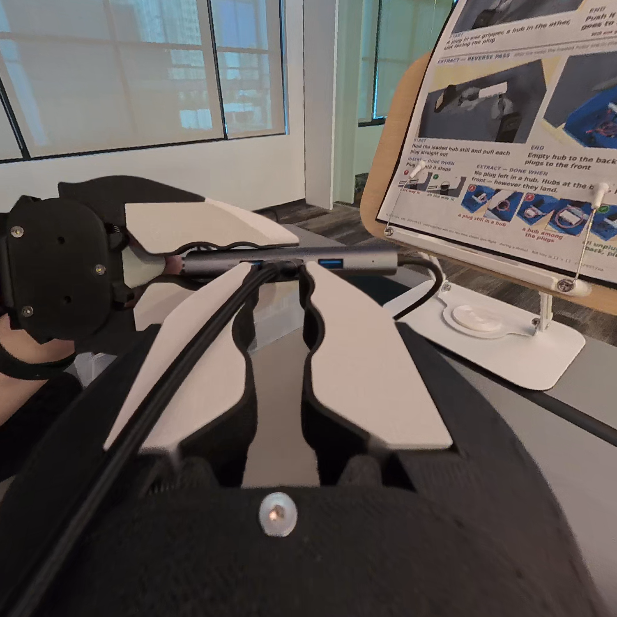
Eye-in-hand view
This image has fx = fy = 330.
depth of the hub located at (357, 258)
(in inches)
6.4 in

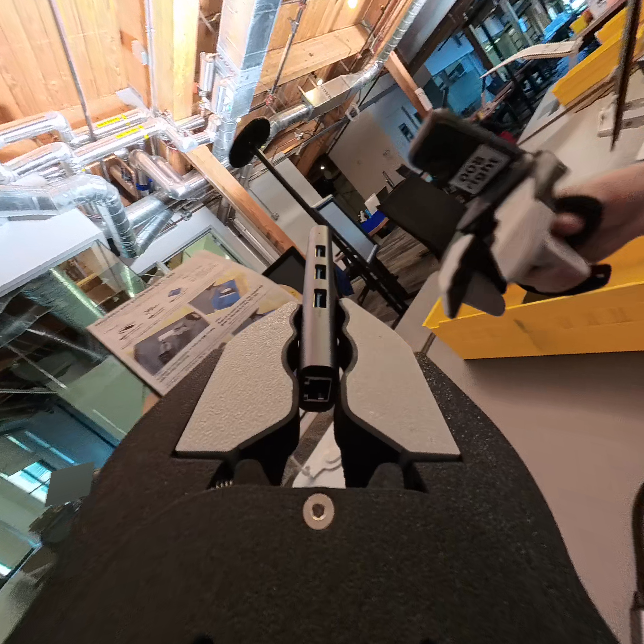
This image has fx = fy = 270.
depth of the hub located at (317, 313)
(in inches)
4.2 in

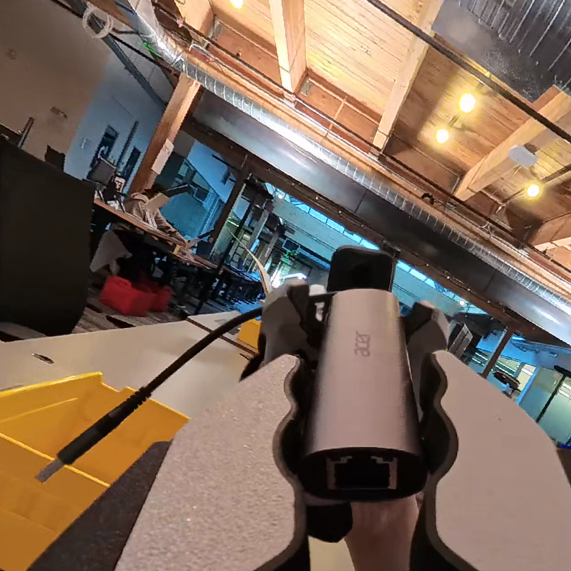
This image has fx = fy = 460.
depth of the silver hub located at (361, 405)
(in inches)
4.4 in

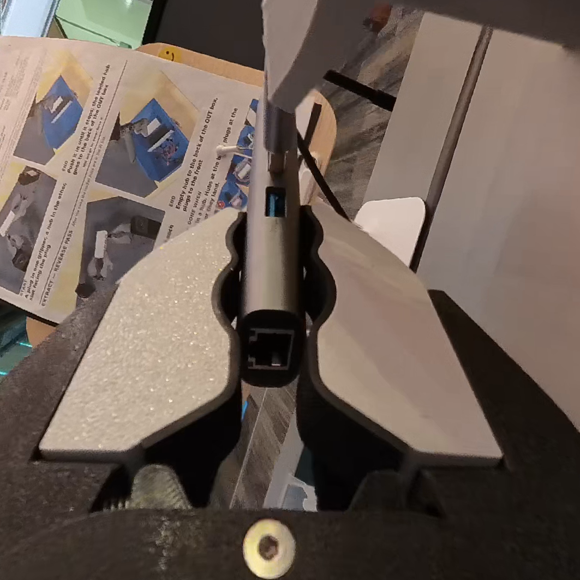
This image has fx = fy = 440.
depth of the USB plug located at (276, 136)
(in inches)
4.6 in

